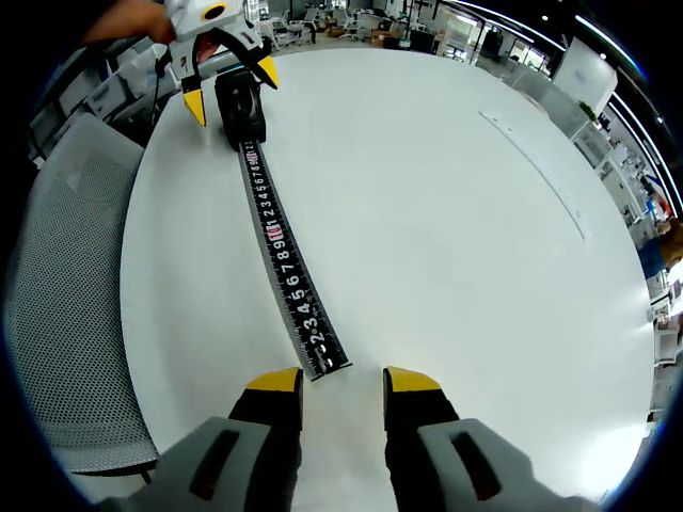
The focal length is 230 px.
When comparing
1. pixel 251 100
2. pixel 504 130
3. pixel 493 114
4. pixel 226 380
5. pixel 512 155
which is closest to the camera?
pixel 226 380

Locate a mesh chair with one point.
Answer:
(64, 320)

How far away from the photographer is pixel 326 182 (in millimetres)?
192

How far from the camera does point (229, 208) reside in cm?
17.8

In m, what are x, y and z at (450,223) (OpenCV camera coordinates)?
(0.094, -0.036, 0.183)

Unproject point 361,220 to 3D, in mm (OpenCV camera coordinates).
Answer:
(13, -35, 178)

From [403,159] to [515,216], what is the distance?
0.14 m

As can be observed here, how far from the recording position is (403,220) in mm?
180

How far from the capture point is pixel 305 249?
0.544 feet

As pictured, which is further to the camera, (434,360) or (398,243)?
(398,243)

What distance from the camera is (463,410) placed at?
0.12m

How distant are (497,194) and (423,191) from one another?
102mm

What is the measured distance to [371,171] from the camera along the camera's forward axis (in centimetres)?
20.1

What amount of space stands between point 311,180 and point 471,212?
155 millimetres

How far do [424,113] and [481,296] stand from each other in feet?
0.88

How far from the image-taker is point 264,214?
0.543ft

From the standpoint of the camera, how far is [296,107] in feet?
0.82
